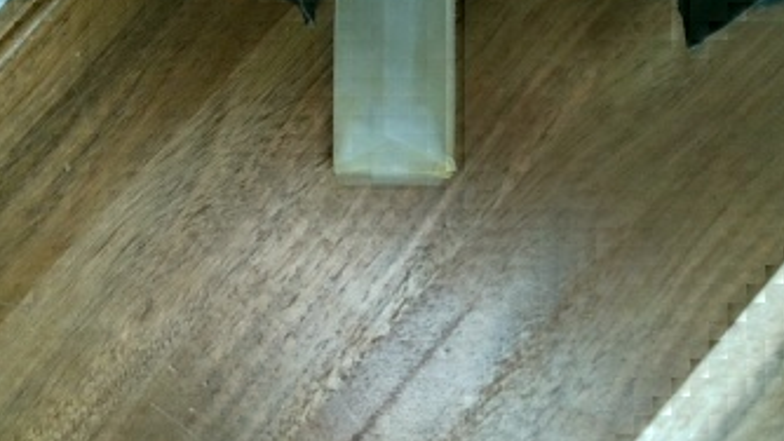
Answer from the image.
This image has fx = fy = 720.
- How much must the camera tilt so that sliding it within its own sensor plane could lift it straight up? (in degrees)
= 88
